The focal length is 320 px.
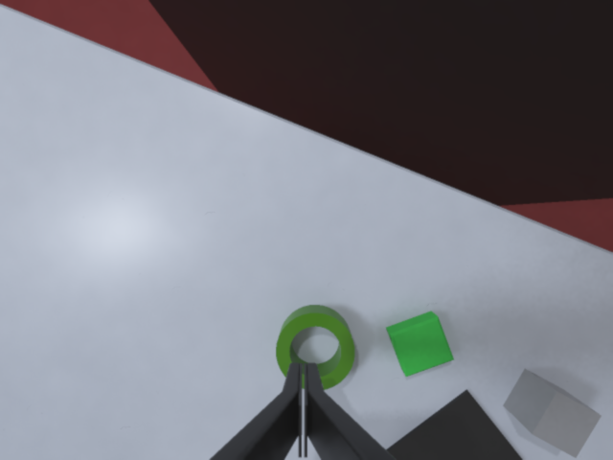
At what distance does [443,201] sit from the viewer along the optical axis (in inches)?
8.44

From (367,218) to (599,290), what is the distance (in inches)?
6.27

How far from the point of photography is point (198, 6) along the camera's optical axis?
0.479 metres

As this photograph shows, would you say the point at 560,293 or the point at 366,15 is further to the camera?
the point at 366,15

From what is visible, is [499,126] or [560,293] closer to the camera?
[560,293]

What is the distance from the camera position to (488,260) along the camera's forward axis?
0.705 ft

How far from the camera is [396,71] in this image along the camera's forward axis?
43.7 centimetres

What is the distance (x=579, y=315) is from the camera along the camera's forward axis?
0.215 meters

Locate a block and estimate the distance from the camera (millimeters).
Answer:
(420, 343), 203 millimeters

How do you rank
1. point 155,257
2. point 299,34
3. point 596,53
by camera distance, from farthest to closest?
point 299,34
point 596,53
point 155,257

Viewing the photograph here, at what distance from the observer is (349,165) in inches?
8.47

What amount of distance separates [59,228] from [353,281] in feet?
0.667

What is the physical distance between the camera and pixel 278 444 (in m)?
0.111

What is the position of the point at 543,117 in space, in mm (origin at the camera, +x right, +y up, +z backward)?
(295, 140, -405)

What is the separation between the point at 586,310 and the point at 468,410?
0.102 meters

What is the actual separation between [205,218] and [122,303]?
3.25 inches

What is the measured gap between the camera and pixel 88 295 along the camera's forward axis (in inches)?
8.78

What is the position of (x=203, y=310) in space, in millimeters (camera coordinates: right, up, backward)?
(-70, -55, -221)
